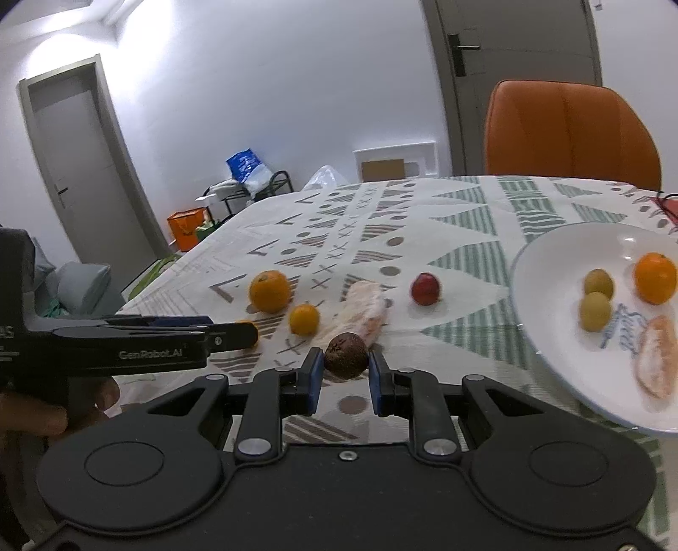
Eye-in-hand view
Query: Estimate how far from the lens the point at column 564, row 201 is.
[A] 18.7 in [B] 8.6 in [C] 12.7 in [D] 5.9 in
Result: C
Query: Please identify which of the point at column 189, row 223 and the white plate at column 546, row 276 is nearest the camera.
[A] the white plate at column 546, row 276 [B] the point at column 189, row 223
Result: A
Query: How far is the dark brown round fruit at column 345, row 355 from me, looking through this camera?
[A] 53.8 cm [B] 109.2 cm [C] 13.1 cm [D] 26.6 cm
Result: C
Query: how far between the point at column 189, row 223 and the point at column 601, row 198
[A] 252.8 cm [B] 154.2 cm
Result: A
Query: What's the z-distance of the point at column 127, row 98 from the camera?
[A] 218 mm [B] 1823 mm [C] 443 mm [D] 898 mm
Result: B
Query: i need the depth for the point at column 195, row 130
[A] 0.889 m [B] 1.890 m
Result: B
